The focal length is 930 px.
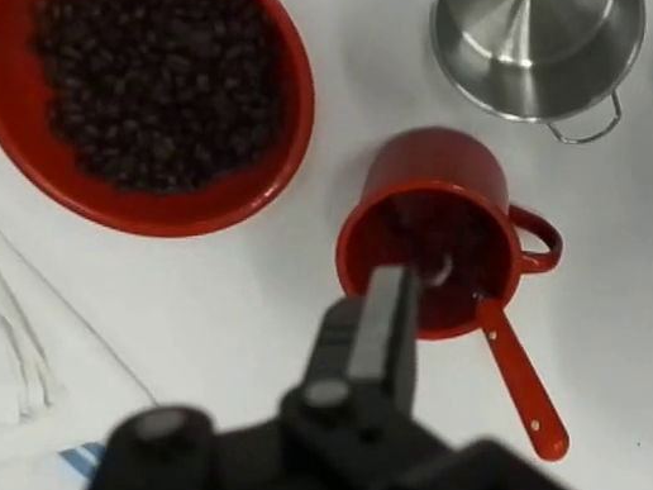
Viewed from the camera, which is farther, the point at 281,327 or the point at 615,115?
the point at 281,327

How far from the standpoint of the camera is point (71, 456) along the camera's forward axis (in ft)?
2.157

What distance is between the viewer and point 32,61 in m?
0.492

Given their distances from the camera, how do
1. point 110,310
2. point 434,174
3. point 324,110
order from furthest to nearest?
point 110,310, point 324,110, point 434,174

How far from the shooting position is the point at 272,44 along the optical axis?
1.539 ft

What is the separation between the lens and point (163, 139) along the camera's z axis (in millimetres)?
502

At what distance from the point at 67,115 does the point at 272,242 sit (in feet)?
0.429

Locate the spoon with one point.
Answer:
[525, 379]

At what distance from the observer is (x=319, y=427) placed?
11.5 cm

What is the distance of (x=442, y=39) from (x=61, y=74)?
19.6 cm

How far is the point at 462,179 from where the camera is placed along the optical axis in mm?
430

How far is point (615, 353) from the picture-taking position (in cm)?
55.9

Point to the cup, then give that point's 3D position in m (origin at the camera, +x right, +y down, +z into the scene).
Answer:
(442, 165), at (0.056, -0.038, 0.443)

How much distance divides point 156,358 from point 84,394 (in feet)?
0.161

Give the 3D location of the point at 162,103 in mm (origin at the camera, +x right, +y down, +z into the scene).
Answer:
(-82, -73, 494)

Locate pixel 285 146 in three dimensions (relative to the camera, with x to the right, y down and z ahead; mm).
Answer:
(-20, -50, 474)

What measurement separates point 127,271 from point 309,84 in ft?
0.657

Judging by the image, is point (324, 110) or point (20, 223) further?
point (20, 223)

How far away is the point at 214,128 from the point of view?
49.9cm
